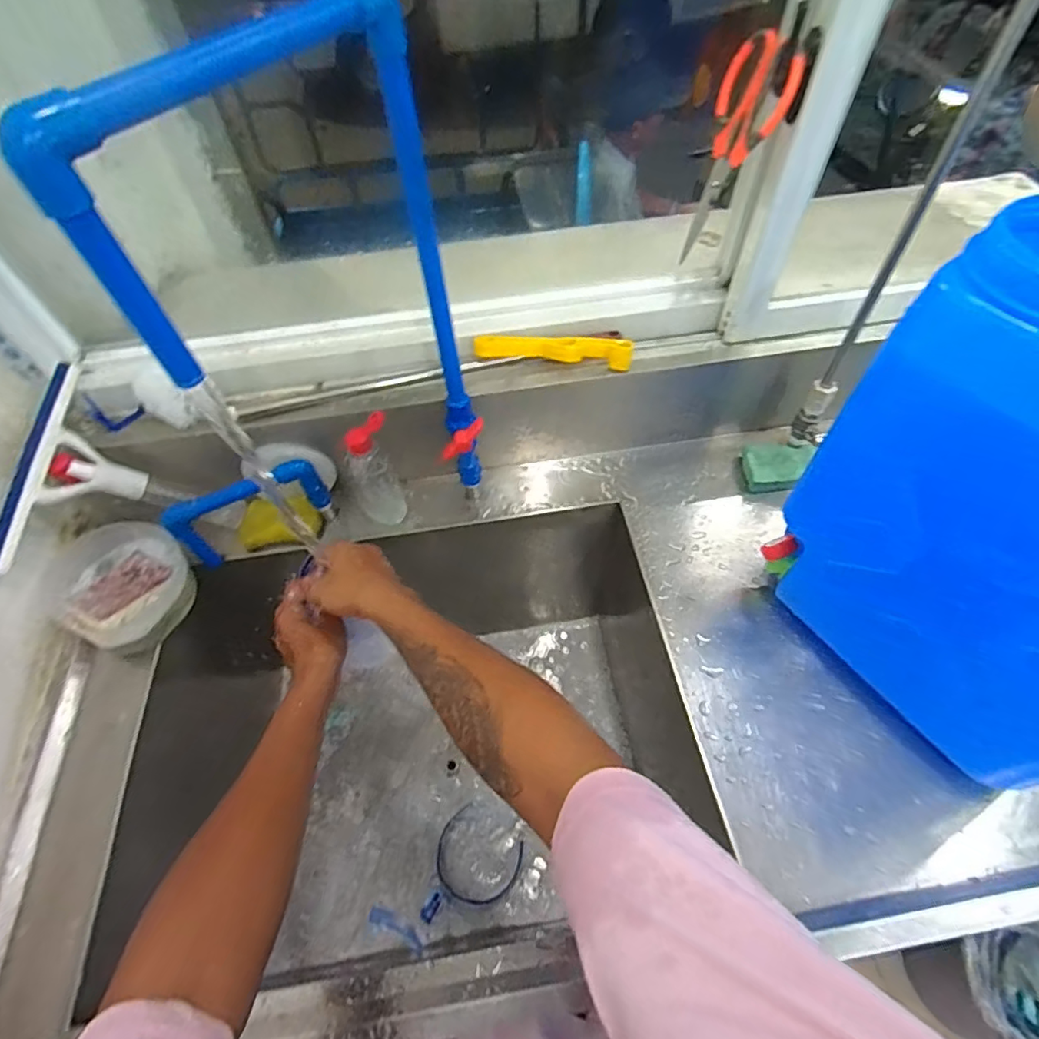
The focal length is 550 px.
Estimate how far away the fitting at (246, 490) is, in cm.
70.2
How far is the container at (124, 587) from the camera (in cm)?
67.2
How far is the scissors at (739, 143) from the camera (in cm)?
57.6
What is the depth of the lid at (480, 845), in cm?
84.8
